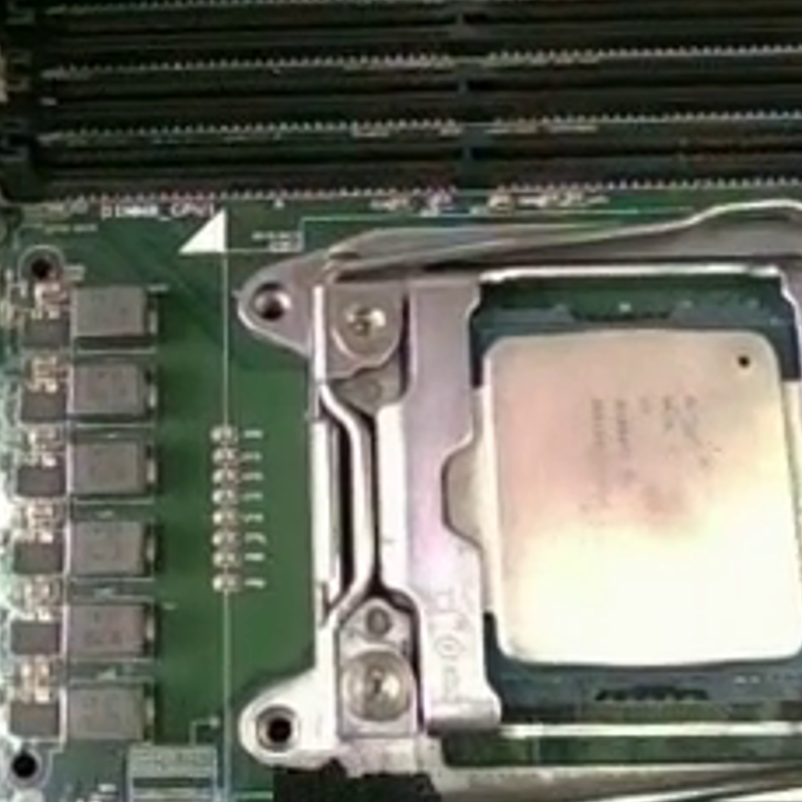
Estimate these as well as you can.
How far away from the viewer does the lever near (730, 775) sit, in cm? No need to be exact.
about 17 cm

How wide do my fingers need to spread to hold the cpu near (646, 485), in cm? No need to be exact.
about 4 cm

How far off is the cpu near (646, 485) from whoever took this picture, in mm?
about 174 mm

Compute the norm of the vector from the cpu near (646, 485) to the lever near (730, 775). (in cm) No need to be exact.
about 4 cm

